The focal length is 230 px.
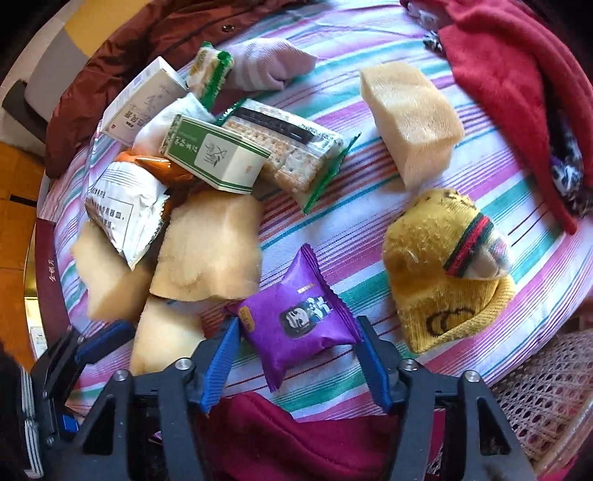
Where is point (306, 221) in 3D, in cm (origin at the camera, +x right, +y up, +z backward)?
(0.7, 2.3, -16.5)

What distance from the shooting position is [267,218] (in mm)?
172

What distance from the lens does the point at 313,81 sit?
0.603 feet

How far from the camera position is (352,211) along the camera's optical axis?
158 mm

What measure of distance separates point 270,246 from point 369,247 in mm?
72

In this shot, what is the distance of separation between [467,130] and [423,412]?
0.723 feet

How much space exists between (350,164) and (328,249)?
0.224 ft

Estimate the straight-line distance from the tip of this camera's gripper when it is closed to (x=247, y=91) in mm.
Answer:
222

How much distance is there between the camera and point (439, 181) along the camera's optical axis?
0.479 feet

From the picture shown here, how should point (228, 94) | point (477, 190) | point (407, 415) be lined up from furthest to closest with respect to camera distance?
1. point (228, 94)
2. point (477, 190)
3. point (407, 415)

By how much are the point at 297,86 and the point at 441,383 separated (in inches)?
10.16

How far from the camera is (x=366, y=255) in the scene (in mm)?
152

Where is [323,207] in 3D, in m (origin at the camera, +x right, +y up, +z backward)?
(0.019, 0.033, -0.163)

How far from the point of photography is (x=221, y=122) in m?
0.164

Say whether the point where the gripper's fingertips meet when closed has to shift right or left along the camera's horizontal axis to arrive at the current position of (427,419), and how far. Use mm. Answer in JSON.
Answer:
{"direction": "right", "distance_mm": 37}

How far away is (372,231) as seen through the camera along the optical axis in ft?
0.502

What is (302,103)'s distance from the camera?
183 mm

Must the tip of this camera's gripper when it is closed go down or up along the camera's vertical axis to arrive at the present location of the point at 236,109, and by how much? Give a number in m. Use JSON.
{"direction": "up", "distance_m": 0.161}

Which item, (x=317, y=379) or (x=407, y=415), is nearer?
(x=407, y=415)

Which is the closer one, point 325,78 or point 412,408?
point 412,408

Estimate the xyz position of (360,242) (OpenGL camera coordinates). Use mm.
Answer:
(44, 7, -154)

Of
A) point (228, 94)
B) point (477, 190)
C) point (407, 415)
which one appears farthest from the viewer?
point (228, 94)

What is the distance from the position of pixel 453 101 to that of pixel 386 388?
0.796ft

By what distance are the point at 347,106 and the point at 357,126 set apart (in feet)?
0.086

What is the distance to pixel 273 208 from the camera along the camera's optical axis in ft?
0.565

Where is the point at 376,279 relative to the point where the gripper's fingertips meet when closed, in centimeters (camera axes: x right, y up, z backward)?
(5.3, 1.8, -1.9)
